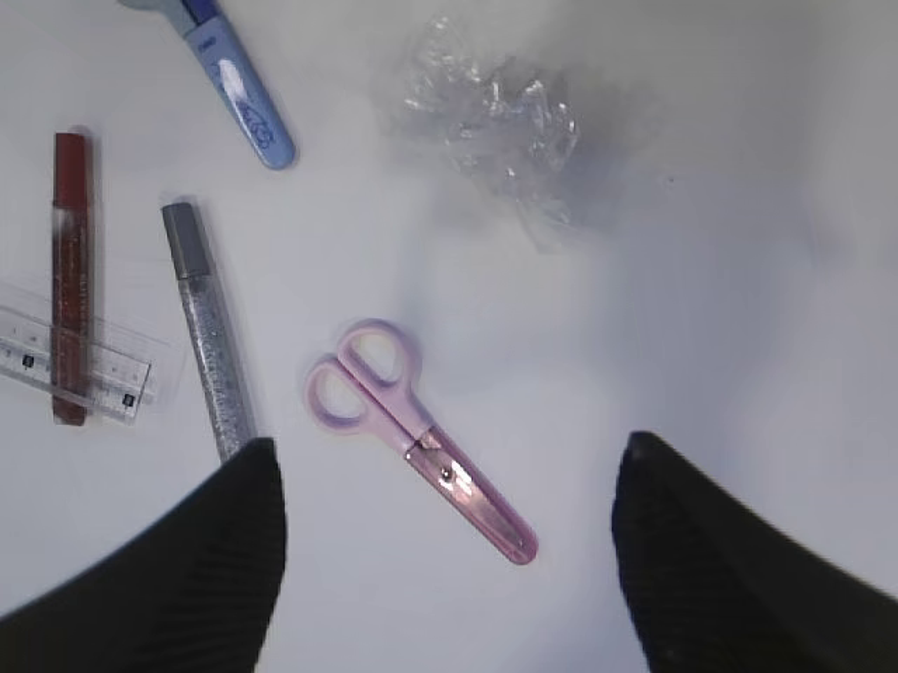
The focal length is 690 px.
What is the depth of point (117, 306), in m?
0.314
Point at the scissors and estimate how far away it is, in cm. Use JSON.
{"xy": [394, 417], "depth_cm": 29.5}
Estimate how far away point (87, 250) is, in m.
0.311
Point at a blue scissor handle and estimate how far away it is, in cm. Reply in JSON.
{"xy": [216, 45], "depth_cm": 29.3}
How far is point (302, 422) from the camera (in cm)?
30.5
